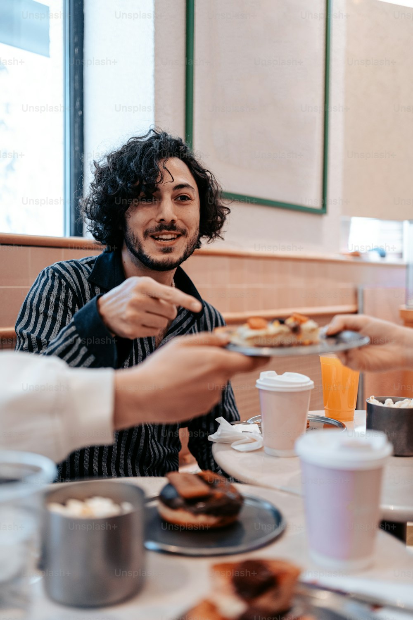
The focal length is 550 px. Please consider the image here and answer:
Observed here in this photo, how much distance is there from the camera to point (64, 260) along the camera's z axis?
2172 mm

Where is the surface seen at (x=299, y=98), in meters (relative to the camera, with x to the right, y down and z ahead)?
(0.60, -1.36, 3.56)

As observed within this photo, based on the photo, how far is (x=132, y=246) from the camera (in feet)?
6.02

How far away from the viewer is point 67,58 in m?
2.63

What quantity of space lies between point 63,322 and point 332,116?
2997 mm

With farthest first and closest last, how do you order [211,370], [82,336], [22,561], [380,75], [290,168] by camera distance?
1. [380,75]
2. [290,168]
3. [82,336]
4. [211,370]
5. [22,561]

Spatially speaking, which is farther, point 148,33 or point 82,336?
point 148,33

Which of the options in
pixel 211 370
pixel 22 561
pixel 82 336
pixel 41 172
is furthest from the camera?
pixel 41 172

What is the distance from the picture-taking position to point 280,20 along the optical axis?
3350 millimetres

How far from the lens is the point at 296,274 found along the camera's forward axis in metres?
3.52

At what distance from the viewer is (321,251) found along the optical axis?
3.84 meters

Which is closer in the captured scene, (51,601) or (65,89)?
(51,601)

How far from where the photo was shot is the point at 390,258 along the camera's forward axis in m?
4.70

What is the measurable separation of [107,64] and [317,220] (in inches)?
70.3

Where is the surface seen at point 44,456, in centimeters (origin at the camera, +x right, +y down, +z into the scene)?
(-23, 21, 79)

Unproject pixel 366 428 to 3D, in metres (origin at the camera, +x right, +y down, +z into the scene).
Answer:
(0.40, 0.30, 1.38)

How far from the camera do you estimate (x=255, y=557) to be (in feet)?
2.52

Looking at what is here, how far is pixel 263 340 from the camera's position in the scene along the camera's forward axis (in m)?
1.01

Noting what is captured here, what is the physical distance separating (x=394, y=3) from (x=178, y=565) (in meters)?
4.68

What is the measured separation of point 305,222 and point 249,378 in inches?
47.2

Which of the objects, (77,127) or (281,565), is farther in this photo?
(77,127)

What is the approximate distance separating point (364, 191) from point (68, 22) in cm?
253

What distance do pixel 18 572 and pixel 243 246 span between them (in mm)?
2654
